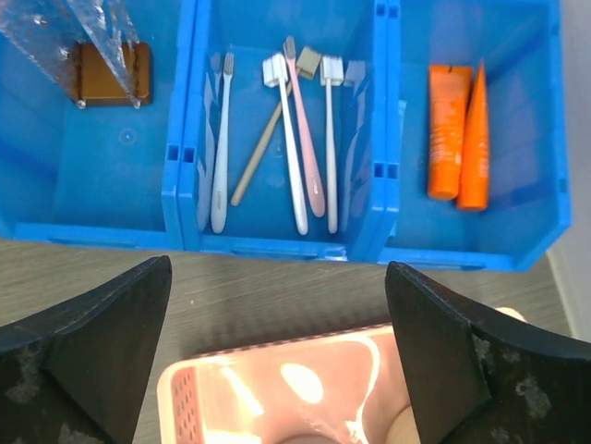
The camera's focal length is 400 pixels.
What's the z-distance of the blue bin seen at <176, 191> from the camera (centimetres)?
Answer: 28.3 centimetres from the camera.
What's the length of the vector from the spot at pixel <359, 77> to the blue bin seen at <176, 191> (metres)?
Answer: About 0.193 metres.
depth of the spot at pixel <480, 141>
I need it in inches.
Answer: It's about 15.8 inches away.
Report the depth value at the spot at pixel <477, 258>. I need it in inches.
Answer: Roughly 14.2 inches from the viewpoint.
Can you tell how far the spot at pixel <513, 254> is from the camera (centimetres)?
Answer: About 36.3 centimetres from the camera.
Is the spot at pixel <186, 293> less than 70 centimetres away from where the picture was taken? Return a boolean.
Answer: True
